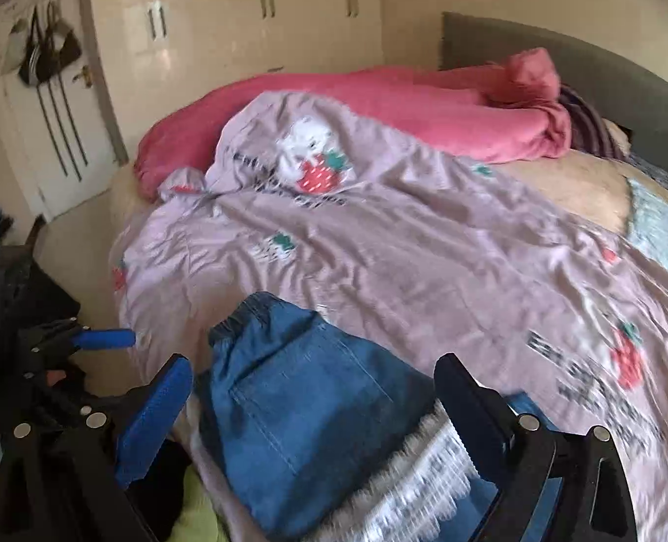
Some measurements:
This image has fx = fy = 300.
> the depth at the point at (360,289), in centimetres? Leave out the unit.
35.3
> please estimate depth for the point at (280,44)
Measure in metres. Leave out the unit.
1.764
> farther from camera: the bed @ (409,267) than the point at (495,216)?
No
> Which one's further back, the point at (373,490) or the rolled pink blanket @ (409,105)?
rolled pink blanket @ (409,105)
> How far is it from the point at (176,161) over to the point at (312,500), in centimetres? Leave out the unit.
58.1
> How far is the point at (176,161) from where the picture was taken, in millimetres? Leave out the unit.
501
